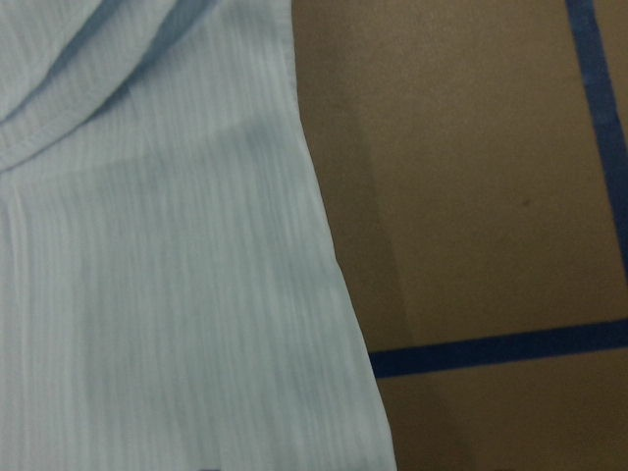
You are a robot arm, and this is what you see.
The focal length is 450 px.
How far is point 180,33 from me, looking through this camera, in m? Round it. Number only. 0.19
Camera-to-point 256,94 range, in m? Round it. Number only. 0.18
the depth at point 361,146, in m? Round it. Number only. 0.18
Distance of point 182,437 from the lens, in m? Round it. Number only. 0.17
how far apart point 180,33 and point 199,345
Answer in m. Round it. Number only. 0.13
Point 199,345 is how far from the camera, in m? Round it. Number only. 0.17
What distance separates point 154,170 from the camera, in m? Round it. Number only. 0.18
